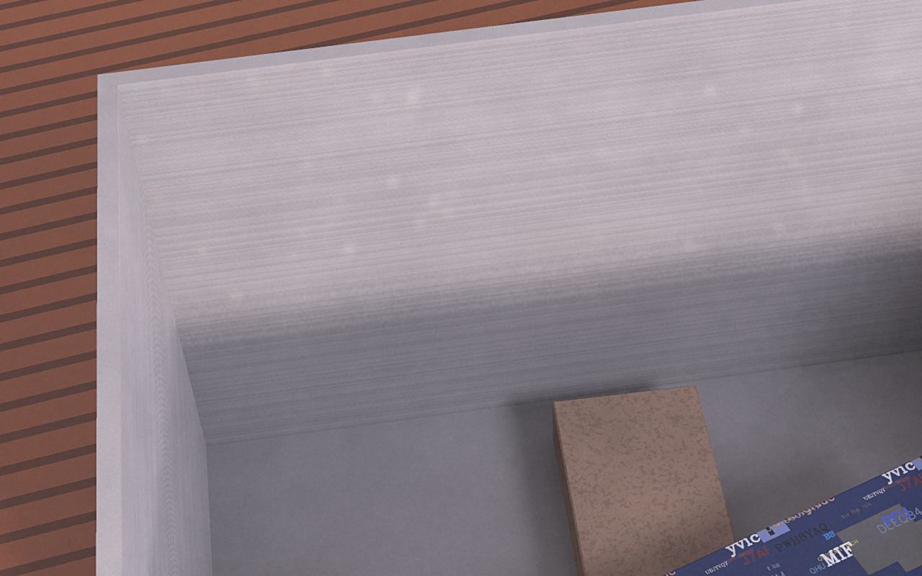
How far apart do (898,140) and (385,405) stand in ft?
0.834

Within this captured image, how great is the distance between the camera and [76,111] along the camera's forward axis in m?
0.997

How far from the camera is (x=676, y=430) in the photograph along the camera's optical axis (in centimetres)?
79.0

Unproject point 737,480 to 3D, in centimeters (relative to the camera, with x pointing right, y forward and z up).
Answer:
(12.2, 80.6, -8.5)

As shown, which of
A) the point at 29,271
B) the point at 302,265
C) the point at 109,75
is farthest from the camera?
the point at 29,271

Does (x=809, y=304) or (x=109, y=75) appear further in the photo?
(x=809, y=304)

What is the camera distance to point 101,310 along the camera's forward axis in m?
0.597

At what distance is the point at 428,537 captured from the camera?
2.602ft

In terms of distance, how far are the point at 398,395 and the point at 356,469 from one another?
0.124ft

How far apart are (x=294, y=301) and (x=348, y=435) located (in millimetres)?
90

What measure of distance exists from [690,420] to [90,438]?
274 mm

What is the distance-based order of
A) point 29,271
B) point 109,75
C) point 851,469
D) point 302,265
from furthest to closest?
point 29,271
point 851,469
point 302,265
point 109,75

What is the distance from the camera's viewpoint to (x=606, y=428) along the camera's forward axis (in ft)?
2.601

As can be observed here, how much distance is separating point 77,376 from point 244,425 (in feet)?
0.318

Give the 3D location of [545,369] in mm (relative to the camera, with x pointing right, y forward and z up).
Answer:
(38, 824, -37)

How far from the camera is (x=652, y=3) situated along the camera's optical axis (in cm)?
103.6

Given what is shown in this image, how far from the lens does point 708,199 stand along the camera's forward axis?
0.758 metres

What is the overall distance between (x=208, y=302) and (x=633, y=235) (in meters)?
0.180

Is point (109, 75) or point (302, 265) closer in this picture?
point (109, 75)

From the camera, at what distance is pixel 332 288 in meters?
0.767

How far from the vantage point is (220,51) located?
102.6cm

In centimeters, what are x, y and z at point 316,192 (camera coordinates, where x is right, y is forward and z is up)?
(-5.7, 72.6, 3.8)

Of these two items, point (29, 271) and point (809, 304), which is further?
point (29, 271)
